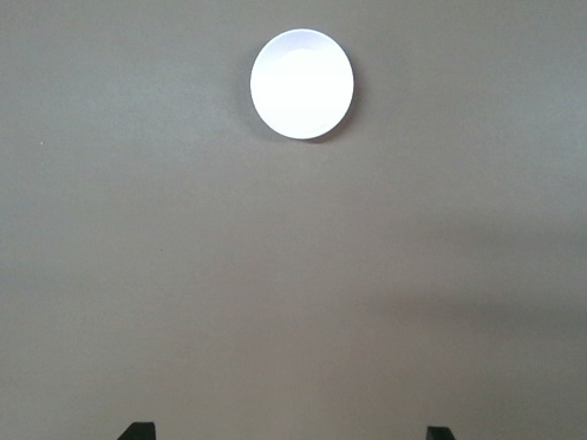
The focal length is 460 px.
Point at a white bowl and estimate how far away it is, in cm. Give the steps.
Position in the image: (301, 73)
Endpoints: (265, 47), (339, 121)
Apparent size = sqrt((339 - 265)**2 + (121 - 47)**2) = 105 px
Real size ~ 12.2 cm
Distance from the camera = focal length * real size / apparent size = 460 * 12.2 / 105 = 53.4 cm
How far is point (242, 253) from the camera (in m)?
0.628
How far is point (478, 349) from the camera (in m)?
0.641
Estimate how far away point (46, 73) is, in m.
0.584
